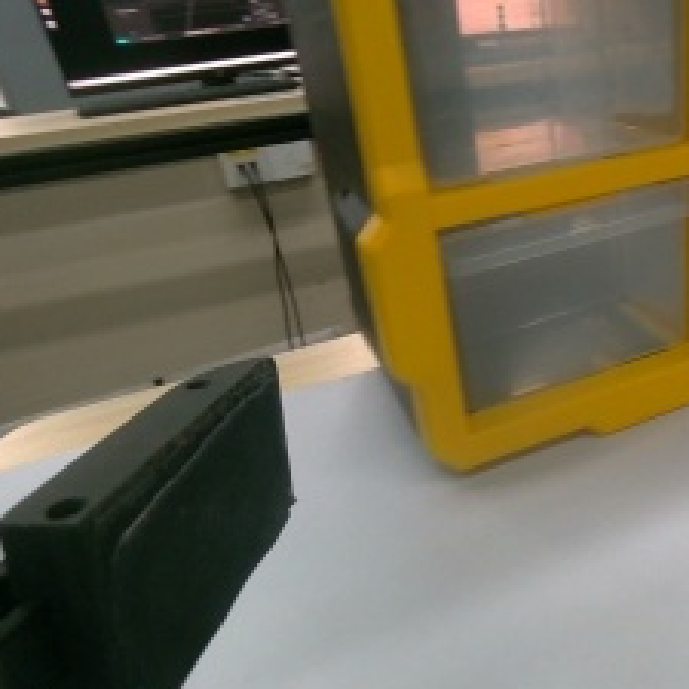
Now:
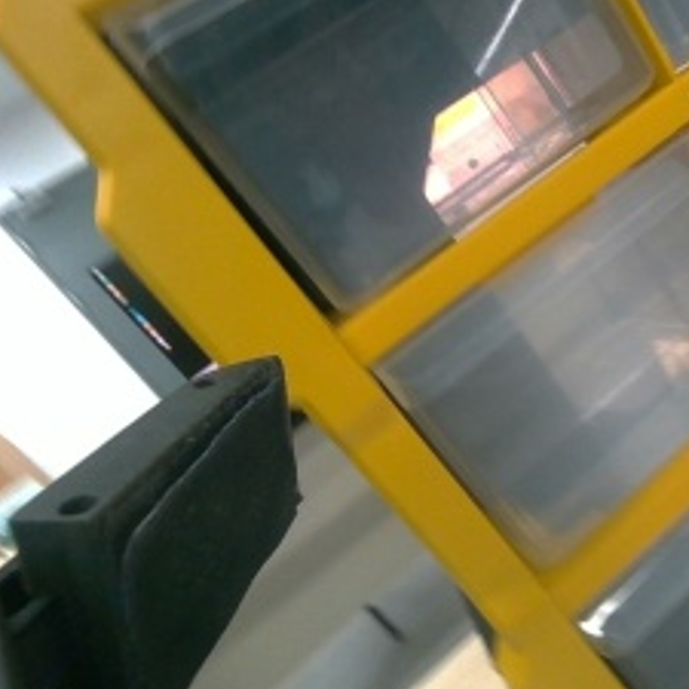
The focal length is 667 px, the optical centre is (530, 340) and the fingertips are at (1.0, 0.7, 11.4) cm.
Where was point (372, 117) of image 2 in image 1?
out of view
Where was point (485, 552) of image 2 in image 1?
[399, 131]
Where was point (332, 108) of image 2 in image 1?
out of view
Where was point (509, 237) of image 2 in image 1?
out of view
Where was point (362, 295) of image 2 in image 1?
out of view
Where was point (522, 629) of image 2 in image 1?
[397, 204]
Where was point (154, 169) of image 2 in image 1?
out of view
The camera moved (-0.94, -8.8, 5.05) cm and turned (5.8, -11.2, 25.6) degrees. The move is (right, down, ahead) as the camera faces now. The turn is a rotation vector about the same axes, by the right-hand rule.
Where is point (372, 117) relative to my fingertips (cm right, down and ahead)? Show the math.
Match in image 1: out of view, so can't triangulate
Depth ≈ 16.9 cm
Right of the camera = (x - centre x) × depth / focal length = (372 - 530) × 16.9 / 667 = -4.0 cm
Down from the camera = (y - centre y) × depth / focal length = (117 - 340) × 16.9 / 667 = -5.7 cm
From the fingertips = (right, down, depth) - fingertips = (-4.0, -5.7, 16.9) - (1.0, 0.7, 11.4) = (-5.0, -6.4, 5.5) cm
Between the fingers? no
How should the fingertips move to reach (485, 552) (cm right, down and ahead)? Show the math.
Match in image 1: (399, 131)
Lens distortion: small
Corrected for the turn = (399, 131) rotated by (-5.8, 11.2, -25.6) degrees = (470, 251)
Disparity in y = 251 - 552 = -301 px
Pixels from centre = 251 - 340 = -89 px
Depth = (focal length × move down - pixels from centre × move ahead) / disparity = (667 × (-8.8) - (-89) × 5.05) / (-301) = (-5869.6 - (-449.45)) / (-301) = -5420.15 / (-301) = 18.0 cm
Right of the camera = (x - centre x) × depth / focal length = (485 - 530) × 18.0 / 667 = -1.2 cm
Down from the camera = (y - centre y) × depth / focal length = (552 - 340) × 18.0 / 667 = 5.7 cm
From the fingertips = (right, down, depth) - fingertips = (-1.2, 5.7, 18.0) - (1.0, 0.7, 11.4) = (-2.2, 5.0, 6.6) cm
Between the fingers? no
